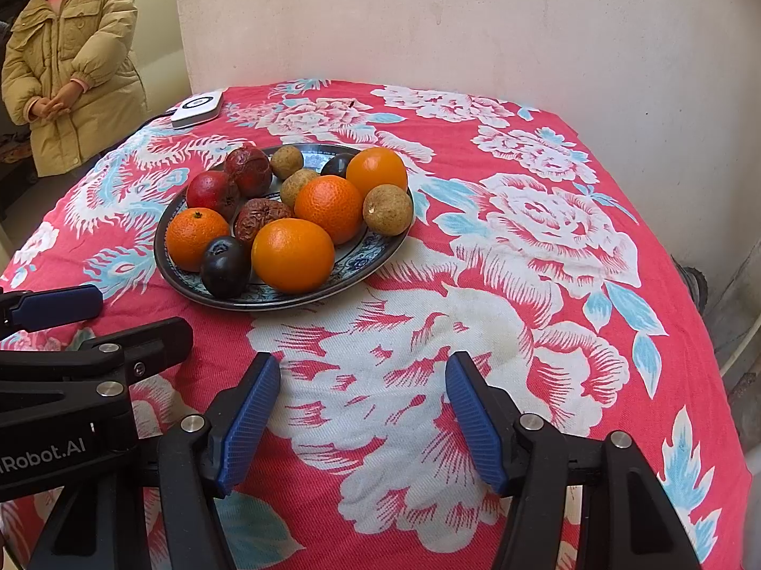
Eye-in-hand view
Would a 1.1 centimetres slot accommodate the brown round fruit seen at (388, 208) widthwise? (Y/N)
N.
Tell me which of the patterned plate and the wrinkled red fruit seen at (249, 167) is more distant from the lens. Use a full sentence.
Of the patterned plate and the wrinkled red fruit seen at (249, 167), the one farther from the camera is the wrinkled red fruit.
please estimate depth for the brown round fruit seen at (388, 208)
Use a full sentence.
Along the camera's viewing axis, the brown round fruit seen at (388, 208) is 14.1 centimetres out.
